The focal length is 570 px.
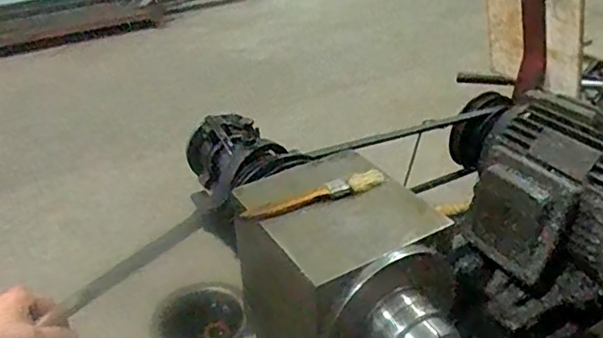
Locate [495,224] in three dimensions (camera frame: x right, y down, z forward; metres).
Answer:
(0.240, 0.069, 0.697)

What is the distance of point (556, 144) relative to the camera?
0.69 m

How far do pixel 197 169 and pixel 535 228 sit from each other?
46.4 centimetres

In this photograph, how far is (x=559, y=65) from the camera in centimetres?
94.5

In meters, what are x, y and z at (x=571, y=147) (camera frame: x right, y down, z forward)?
(0.329, -0.026, 0.683)

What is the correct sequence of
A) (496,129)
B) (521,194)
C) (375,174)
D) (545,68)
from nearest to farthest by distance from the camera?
1. (375,174)
2. (521,194)
3. (496,129)
4. (545,68)

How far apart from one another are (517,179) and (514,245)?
8.3 centimetres

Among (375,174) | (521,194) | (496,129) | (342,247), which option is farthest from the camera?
(496,129)

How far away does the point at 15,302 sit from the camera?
1.862 ft

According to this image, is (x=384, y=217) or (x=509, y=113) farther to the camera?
(x=509, y=113)

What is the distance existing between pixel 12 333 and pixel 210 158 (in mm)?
338

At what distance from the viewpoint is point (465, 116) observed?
85.5 centimetres

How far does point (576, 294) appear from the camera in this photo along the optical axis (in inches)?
28.22

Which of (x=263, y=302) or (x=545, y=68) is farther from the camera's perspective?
(x=545, y=68)

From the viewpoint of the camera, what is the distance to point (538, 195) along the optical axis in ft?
2.13

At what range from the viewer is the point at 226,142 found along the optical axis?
2.549 feet

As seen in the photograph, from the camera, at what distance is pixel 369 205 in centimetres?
56.2

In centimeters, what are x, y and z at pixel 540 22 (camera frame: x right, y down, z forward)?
(40.1, -24.7, 93.6)

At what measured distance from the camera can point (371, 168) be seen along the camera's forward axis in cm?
60.6

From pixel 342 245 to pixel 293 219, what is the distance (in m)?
0.06

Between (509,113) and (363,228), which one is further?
(509,113)

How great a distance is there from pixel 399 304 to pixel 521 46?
0.69 meters

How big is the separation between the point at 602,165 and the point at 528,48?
15.52 inches
